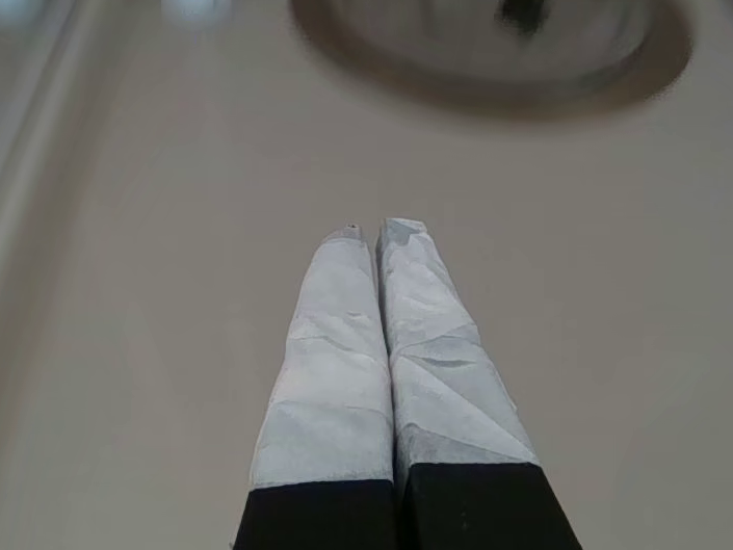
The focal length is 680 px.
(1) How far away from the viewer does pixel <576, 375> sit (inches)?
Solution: 13.9
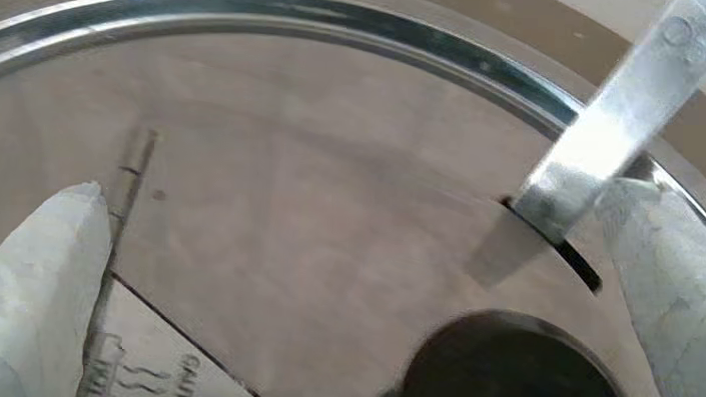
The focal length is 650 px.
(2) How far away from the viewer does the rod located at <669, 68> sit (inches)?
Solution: 5.5
